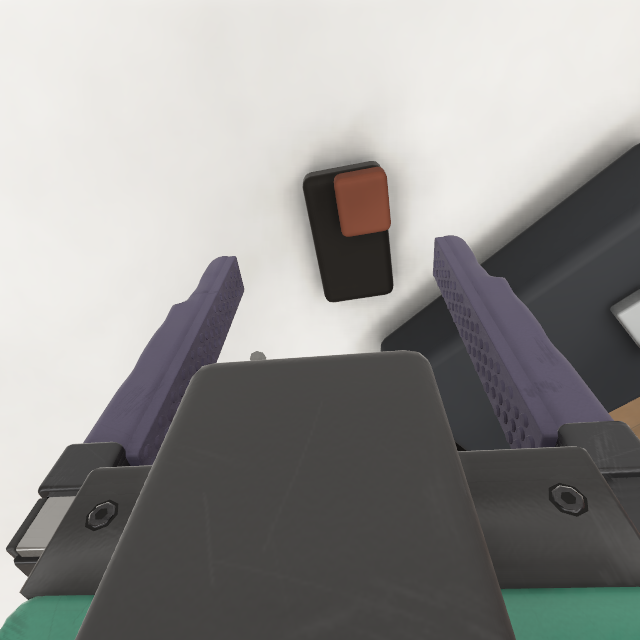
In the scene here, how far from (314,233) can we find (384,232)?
0.148 ft

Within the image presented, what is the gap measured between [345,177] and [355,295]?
0.283ft

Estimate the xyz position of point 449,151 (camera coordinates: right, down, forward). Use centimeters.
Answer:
(8.1, -10.5, 24.8)

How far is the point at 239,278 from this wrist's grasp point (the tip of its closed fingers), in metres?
0.04

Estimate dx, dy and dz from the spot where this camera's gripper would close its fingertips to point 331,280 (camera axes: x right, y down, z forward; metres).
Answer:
(0.002, -0.004, 0.107)

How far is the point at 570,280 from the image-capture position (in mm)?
229

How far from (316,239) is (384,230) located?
0.05 meters

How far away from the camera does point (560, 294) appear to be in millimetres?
234

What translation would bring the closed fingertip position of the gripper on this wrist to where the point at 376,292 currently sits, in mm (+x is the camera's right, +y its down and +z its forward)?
(33, 4, 112)

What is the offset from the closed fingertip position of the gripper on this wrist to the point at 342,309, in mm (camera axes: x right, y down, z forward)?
(11, 15, 146)

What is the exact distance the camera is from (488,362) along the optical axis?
10.2 centimetres

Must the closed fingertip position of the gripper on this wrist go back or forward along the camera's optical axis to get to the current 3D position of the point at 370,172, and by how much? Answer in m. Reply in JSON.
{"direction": "forward", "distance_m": 0.054}

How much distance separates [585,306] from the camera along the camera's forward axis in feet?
0.78

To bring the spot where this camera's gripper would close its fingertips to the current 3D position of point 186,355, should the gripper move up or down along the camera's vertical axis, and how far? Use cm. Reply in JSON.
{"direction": "down", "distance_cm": 3.3}

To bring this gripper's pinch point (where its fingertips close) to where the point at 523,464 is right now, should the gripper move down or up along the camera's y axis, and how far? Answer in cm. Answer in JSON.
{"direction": "down", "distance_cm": 4.5}

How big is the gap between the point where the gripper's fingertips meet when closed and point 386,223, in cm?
8.1

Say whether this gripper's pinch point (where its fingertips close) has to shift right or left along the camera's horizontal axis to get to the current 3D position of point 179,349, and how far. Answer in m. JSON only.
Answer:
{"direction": "left", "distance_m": 0.046}

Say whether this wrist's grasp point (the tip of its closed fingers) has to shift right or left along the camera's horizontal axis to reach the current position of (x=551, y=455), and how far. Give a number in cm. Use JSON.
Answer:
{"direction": "right", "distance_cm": 2.9}

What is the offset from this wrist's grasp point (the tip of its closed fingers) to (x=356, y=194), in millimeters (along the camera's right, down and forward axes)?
(14, -48, 57)

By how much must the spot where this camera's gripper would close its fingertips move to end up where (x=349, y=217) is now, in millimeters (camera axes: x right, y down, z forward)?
(11, -36, 64)
